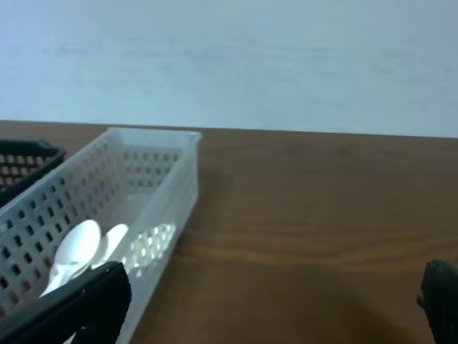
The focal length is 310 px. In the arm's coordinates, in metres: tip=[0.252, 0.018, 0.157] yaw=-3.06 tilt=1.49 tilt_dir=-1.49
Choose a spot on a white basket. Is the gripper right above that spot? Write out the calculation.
White basket: pixel (110, 206)
Spot straight below the gripper: below the image
Gap right in the image ≈ -0.207 m
Gap up in the image ≈ 0.262 m
Image right, in the arm's axes = (cos(yaw), sin(yaw)) = (cos(-3.06), sin(-3.06)) = (-0.997, -0.082)
Image up, in the arm's axes = (-sin(yaw), cos(yaw)) = (0.082, -0.997)
Move = gap right * image right + gap up * image up = -0.207 * (-0.997, -0.082) + 0.262 * (0.082, -0.997) = (0.228, -0.244) m
Goal = tip + move = (0.252, 0.018) + (0.228, -0.244) = (0.480, -0.226) m
Length of the move = sqrt(0.228^2 + (-0.244)^2) = 0.334 m
Lined up (within 0.02 m)? 0.334 >= 0.02, so no
